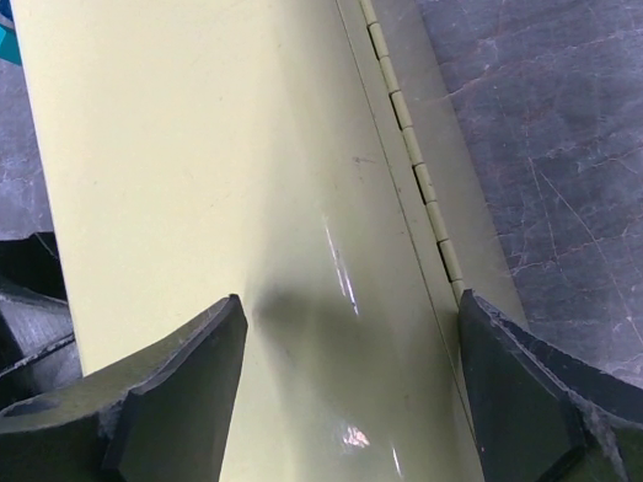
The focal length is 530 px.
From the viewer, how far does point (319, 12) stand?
0.519 ft

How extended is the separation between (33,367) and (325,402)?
0.636 feet

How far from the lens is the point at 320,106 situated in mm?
153

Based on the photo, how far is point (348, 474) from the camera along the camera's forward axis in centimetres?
14.5

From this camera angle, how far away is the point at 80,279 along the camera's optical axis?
203 millimetres

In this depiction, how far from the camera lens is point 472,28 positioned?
0.333m

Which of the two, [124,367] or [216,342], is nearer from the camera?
[124,367]

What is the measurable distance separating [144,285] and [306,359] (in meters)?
0.068

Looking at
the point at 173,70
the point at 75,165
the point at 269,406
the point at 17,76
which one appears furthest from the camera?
the point at 17,76

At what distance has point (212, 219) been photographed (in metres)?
0.170

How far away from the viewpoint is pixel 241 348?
144 millimetres

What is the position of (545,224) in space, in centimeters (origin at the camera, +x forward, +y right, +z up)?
(30.6, 13.2, 1.0)

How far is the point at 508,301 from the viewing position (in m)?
0.275

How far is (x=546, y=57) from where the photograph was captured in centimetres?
31.2

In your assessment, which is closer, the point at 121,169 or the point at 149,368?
the point at 149,368

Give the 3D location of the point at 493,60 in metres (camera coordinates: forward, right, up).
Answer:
(0.326, 0.108, 0.112)

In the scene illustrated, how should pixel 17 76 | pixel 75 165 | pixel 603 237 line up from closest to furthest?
1. pixel 75 165
2. pixel 603 237
3. pixel 17 76

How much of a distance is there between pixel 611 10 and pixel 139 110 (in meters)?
0.271

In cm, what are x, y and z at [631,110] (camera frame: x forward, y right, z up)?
(29.0, 17.6, 7.4)

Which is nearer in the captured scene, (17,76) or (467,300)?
(467,300)

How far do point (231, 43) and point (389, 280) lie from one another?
0.290ft

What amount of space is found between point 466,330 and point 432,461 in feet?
0.119
